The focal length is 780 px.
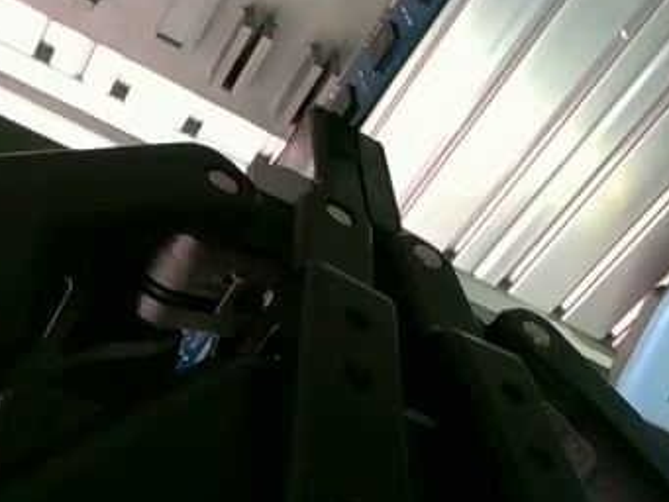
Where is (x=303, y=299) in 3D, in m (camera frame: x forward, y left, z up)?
(0.096, 0.004, -0.006)

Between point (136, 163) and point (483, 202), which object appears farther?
point (483, 202)

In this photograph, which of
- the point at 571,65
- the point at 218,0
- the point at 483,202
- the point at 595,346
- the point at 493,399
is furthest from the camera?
the point at 595,346

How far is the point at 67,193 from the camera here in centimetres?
9.4

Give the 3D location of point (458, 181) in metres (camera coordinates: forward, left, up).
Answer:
(0.412, -0.064, 0.037)

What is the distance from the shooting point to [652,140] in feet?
1.327

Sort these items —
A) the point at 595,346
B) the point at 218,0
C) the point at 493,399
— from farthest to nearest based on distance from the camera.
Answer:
the point at 595,346 > the point at 218,0 > the point at 493,399

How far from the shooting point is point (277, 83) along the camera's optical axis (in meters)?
0.369

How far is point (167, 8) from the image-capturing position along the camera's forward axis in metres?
0.342

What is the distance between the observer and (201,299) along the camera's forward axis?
11.5 cm

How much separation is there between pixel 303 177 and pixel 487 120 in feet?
0.878

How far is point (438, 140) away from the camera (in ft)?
1.307

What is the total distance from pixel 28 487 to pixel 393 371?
4.4 cm

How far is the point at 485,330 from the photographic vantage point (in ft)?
0.428

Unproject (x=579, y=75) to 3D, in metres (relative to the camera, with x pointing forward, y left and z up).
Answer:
(0.383, -0.119, 0.086)

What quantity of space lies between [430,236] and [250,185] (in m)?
0.319

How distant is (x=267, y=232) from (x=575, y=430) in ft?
0.178

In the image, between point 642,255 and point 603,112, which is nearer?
point 603,112

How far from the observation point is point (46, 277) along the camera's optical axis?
8.6 cm

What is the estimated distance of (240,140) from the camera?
1.284 ft

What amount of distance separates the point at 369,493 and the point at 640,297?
1.379ft

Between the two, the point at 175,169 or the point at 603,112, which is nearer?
the point at 175,169

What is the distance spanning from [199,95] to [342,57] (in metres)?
0.071
